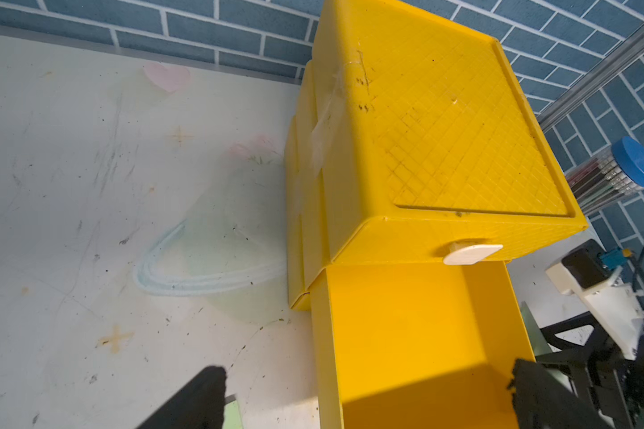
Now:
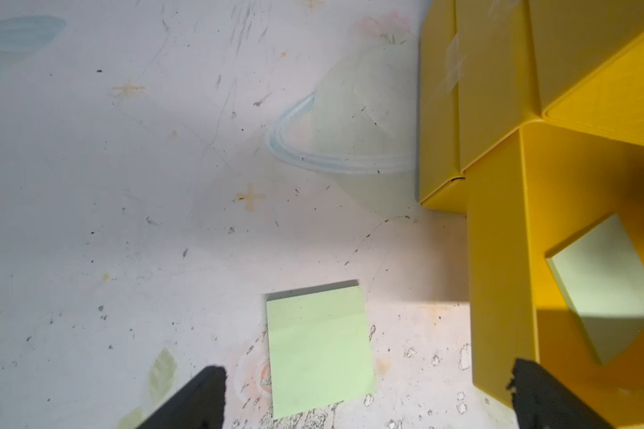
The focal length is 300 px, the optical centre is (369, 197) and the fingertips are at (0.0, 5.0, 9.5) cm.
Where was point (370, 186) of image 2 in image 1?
[244, 299]
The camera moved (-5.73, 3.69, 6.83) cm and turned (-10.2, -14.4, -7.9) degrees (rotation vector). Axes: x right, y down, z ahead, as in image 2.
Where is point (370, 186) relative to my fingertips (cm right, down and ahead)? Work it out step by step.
Same point in image 1: (244, 299)
Lens distortion: small
With the camera's turn undone = (244, 299) rotated by (10.2, 14.4, 7.9) degrees = (321, 226)
Shift in x = 321 - 370 = -49 px
Pixels from centre = 321 - 369 = -48 px
Depth = (focal length * move right - pixels from centre * move ahead) / shift = (300 * (-5.73) - (-48) * 6.83) / (-49) = (-1719 - (-327.84)) / (-49) = -1391.16 / (-49) = 28.4 cm
Right of the camera = (x - centre x) * depth / focal length = (370 - 369) * 28.4 / 300 = 0.1 cm
Down from the camera = (y - centre y) * depth / focal length = (186 - 197) * 28.4 / 300 = -1.0 cm
Offset = (right, down, depth) - fingertips = (0.1, -1.0, 28.4) - (0.0, 5.0, 9.5) = (0.1, -6.0, 18.9) cm
Between the fingers? no
